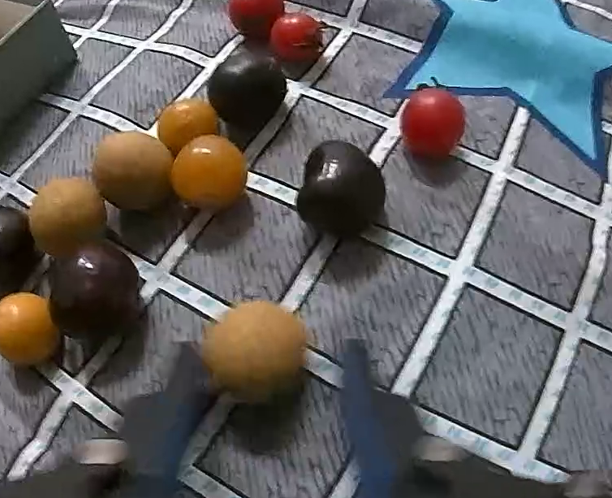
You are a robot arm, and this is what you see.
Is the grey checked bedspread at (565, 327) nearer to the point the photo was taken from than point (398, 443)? no
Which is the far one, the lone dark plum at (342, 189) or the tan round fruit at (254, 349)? The lone dark plum lies farther out.
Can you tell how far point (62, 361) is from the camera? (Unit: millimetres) Close to 134 mm.
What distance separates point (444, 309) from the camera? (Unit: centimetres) 13 cm from the camera.
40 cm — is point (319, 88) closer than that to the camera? yes
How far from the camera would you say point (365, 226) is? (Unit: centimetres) It's about 14 cm away.
